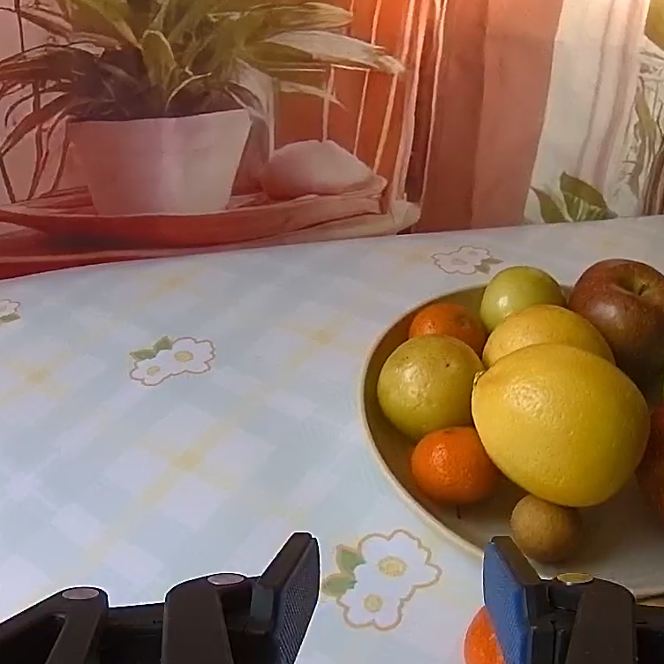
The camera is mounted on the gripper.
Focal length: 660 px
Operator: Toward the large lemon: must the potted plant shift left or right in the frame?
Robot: Right.
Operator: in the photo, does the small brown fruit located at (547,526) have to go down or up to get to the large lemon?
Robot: Up.
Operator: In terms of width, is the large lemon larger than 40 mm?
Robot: Yes.
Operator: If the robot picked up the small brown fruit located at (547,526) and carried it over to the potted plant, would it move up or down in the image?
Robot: Up.
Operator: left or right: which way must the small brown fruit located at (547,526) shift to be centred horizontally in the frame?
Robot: Left.
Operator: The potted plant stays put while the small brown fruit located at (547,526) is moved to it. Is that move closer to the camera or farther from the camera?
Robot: Farther.
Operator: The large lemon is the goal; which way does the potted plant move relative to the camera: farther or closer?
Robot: Closer.
